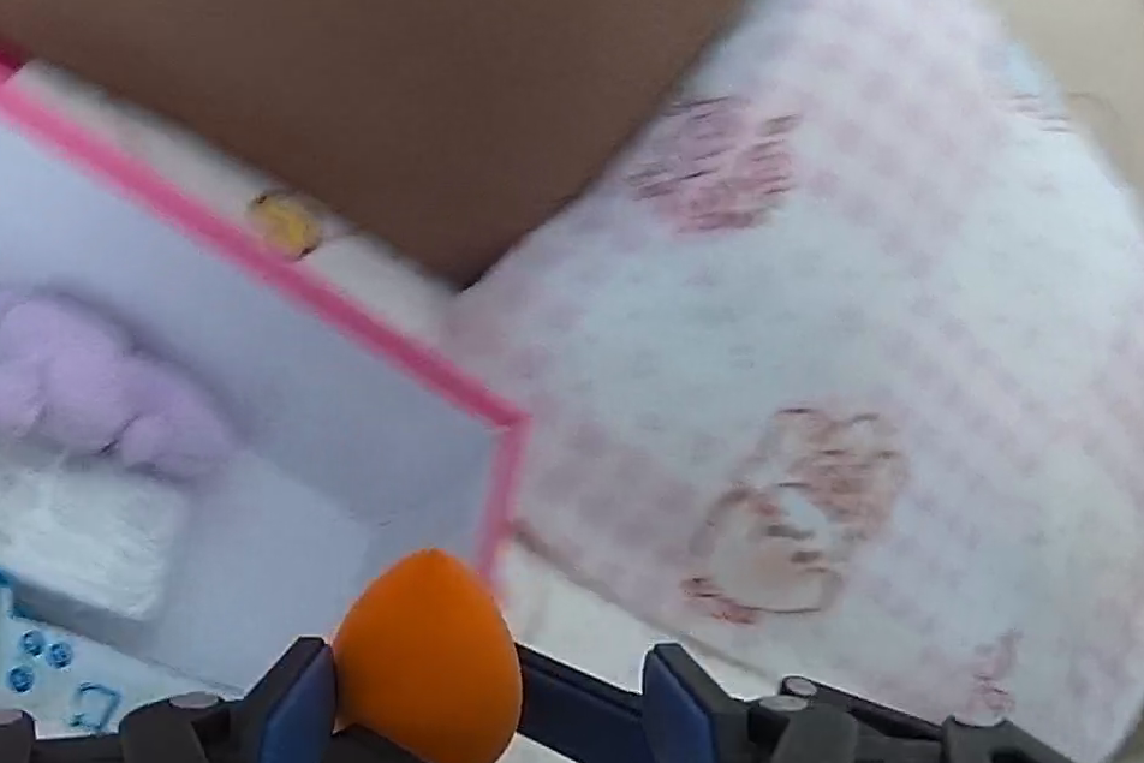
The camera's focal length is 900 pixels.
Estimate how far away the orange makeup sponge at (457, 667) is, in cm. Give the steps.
True size ≈ 3.4 cm
Edge pixels: (347, 616), (522, 697)
Size in pixels = √((522 - 347)² + (697 - 616)²) = 193 px
Distance from the camera = focal length · true size / size in pixels = 900 · 3.4 / 193 = 15.9 cm
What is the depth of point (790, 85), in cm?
40.1
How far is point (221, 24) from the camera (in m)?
0.39
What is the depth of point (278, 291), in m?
0.32
